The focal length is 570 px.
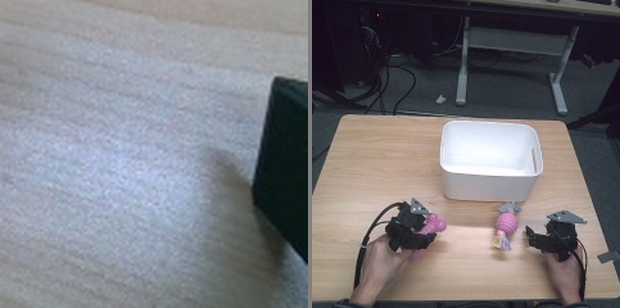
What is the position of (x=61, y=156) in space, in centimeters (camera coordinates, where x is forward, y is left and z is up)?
(10.4, 1.7, -0.1)

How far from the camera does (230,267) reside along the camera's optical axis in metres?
0.10

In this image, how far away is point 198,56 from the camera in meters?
0.12

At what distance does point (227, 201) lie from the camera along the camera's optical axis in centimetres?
10.9

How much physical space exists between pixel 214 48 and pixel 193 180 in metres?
0.03

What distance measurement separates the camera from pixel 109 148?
0.350 feet

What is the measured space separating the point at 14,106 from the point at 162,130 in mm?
28

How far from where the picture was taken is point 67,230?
9.9cm

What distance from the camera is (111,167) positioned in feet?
0.35

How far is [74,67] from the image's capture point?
0.11 m

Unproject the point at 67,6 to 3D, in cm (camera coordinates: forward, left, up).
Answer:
(11.7, 1.8, 3.0)

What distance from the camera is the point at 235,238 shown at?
4.19 inches

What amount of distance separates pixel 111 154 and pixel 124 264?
2.0 centimetres

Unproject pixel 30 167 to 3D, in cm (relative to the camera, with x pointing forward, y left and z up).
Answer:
(10.2, 2.2, -0.3)

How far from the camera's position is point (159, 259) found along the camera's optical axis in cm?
10.2

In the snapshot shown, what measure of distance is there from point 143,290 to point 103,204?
15 mm

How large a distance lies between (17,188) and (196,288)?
0.03 meters
